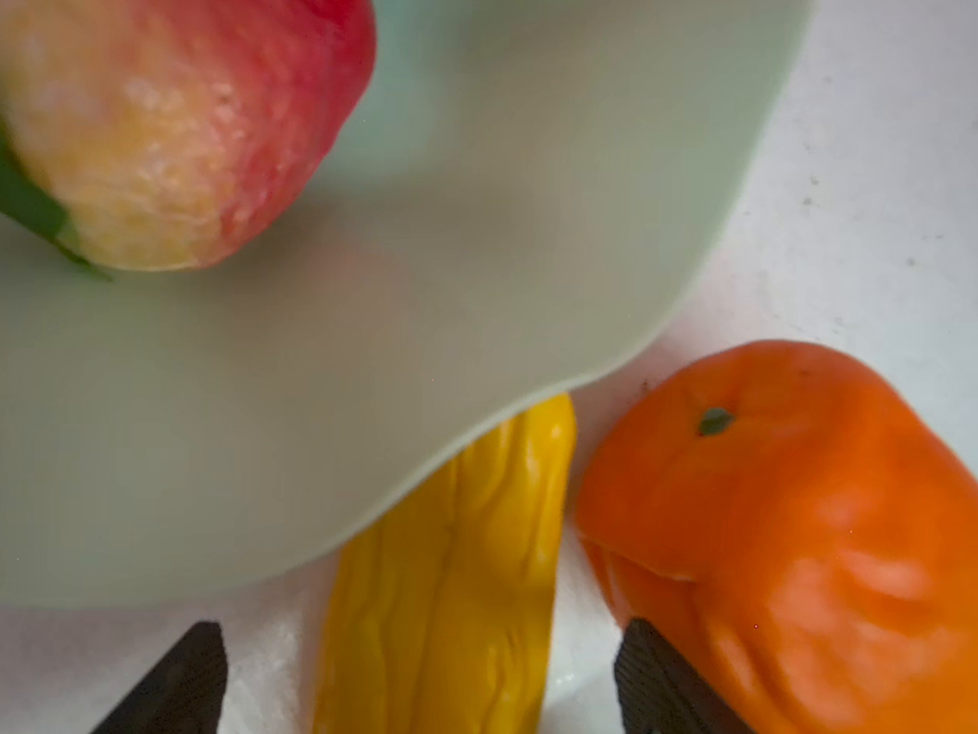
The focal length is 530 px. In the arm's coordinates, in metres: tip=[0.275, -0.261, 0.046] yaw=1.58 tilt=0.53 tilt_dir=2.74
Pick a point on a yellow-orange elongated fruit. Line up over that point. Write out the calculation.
Yellow-orange elongated fruit: pixel (431, 717)
Where the gripper would land: (406, 657)
Gap right in the picture ≈ 0.004 m
Gap up in the picture ≈ -0.009 m
Picture right, in the arm's axes = (cos(yaw), sin(yaw)) = (cos(1.58), sin(1.58)) = (-0.009, 1.000)
Picture up, in the arm's axes = (-sin(yaw), cos(yaw)) = (-1.000, -0.009)
Move = gap right × picture right + gap up × picture up = 0.004 × (-0.009, 1.000) + (-0.009) × (-1.000, -0.009) = (0.009, 0.004) m
Goal = tip + move = (0.275, -0.261) + (0.009, 0.004) = (0.284, -0.257) m
Distance to move = √(0.009² + 0.004²) = 0.010 m
Already lined up (within 0.02 m)? 0.010 < 0.02, so yes
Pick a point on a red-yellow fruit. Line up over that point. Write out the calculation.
Red-yellow fruit: pixel (162, 84)
Where the gripper would land: (406, 657)
Gap right in the picture ≈ -0.038 m
Gap up in the picture ≈ 0.085 m
Picture right, in the arm's axes = (cos(yaw), sin(yaw)) = (cos(1.58), sin(1.58)) = (-0.009, 1.000)
Picture up, in the arm's axes = (-sin(yaw), cos(yaw)) = (-1.000, -0.009)
Move = gap right × picture right + gap up × picture up = -0.038 × (-0.009, 1.000) + 0.085 × (-1.000, -0.009) = (-0.085, -0.039) m
Goal = tip + move = (0.275, -0.261) + (-0.085, -0.039) = (0.190, -0.300) m
Distance to move = √((-0.085)² + (-0.039)²) = 0.094 m
Already lined up (within 0.02 m)? 0.094 ≥ 0.02, so no
